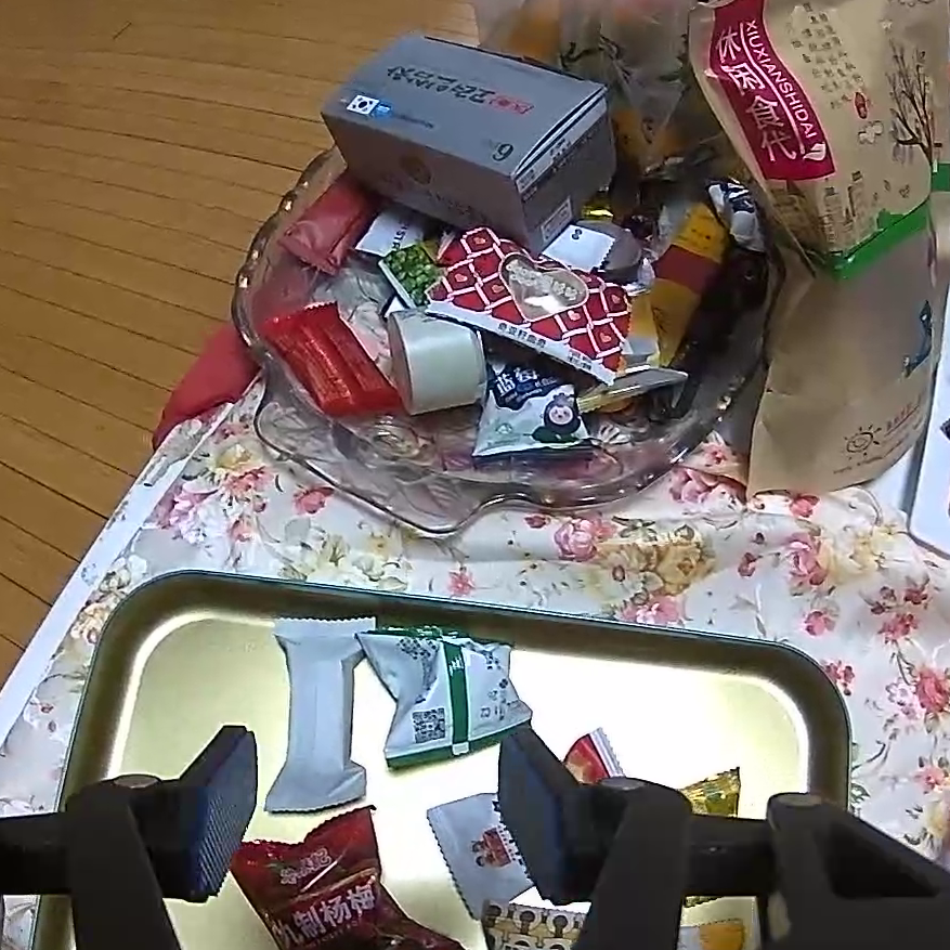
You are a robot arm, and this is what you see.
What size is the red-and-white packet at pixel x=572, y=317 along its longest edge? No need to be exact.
0.09 m.
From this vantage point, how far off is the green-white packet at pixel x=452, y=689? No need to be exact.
0.29 m.
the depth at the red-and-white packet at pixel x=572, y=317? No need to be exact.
0.33 m.
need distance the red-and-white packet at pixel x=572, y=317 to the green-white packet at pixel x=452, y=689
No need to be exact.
0.16 m.
